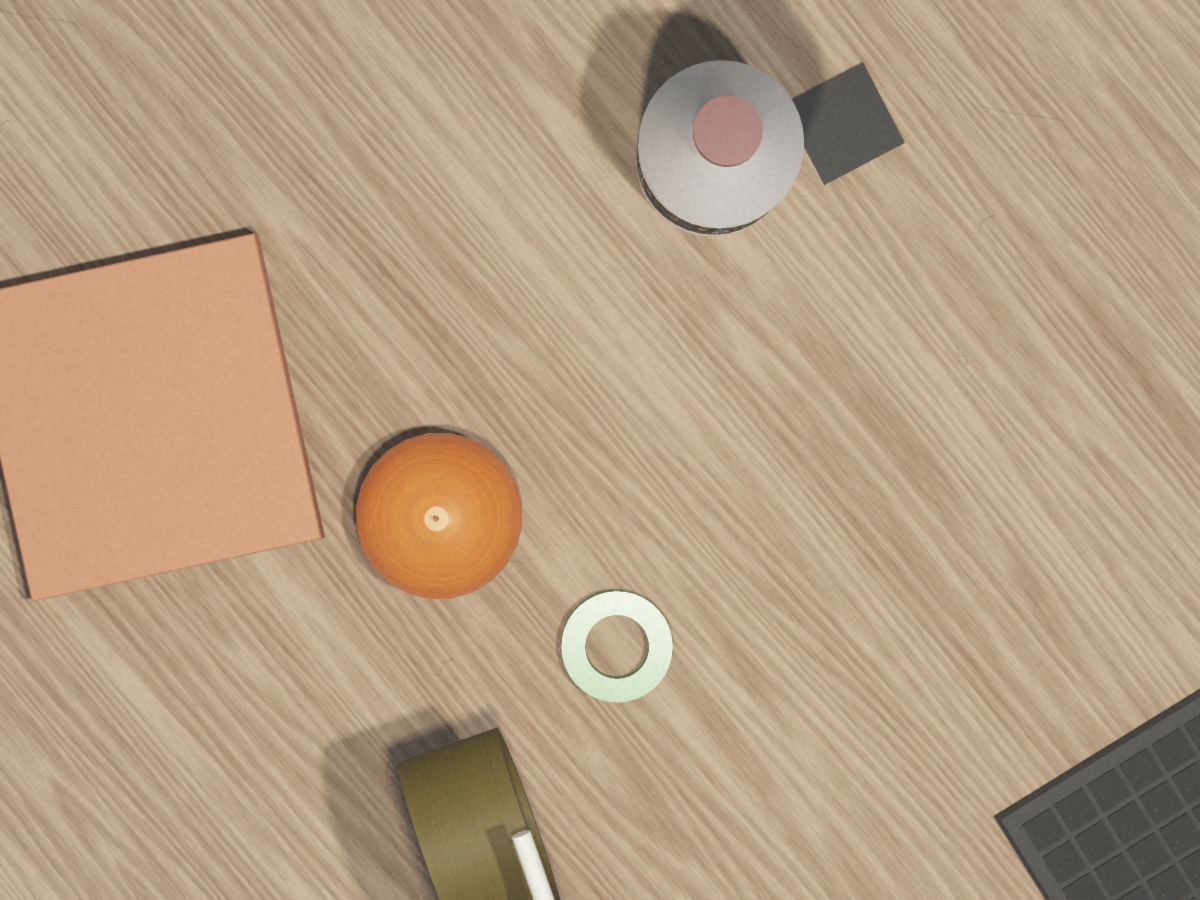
Q: The roll of tape at column 601, row 680 less wide than 0.03 m? (yes/no)
A: no
Q: Where along the depth axis is the tile at column 845, row 124, counting from the camera?
A: about 2.18 m
Q: From this vantage point, how far off is the box at column 150, row 419?
A: about 2.16 m
Q: How far is the roll of tape at column 601, row 680 from where the picture was taken?
A: about 2.17 m
